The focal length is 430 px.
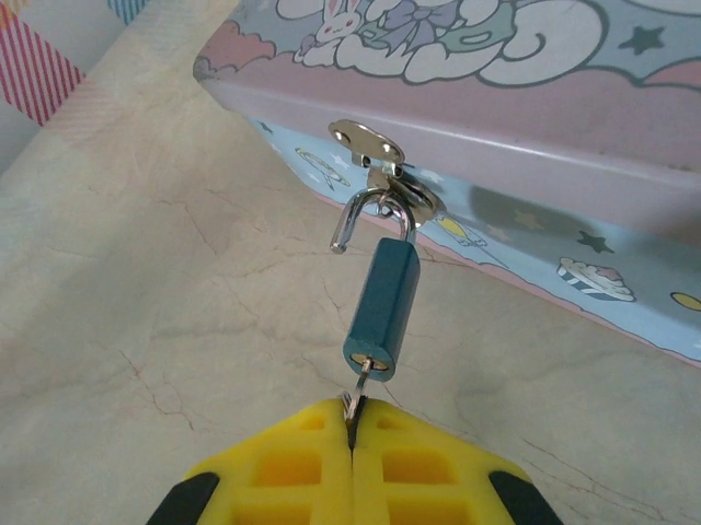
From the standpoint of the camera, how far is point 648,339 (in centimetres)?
10.5

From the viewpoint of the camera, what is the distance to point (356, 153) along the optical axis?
10.7 centimetres

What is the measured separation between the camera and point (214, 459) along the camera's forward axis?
68 mm

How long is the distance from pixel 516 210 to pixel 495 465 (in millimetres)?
49

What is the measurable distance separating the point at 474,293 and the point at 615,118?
0.084m

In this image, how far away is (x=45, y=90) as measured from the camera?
1.727 ft

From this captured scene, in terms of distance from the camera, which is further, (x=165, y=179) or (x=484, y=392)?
(x=165, y=179)

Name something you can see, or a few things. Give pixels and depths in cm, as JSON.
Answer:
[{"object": "padlock", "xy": [380, 306], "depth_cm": 8.5}, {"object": "table", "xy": [131, 328], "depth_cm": 22.1}, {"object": "Cinnamoroll tin", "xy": [526, 98], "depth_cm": 7.0}]

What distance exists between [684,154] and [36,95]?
65.9cm

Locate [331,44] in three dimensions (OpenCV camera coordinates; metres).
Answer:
(-0.004, -0.056, 0.108)

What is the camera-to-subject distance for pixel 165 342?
202 millimetres

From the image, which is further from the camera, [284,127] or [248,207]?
[248,207]

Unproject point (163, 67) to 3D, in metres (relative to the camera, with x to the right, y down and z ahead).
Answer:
(-0.165, -0.179, 0.387)

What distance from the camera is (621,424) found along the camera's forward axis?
104 millimetres

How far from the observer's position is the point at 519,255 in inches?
4.24

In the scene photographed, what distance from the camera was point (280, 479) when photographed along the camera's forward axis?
7.3 cm

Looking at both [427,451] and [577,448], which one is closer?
[427,451]

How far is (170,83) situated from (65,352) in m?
0.234
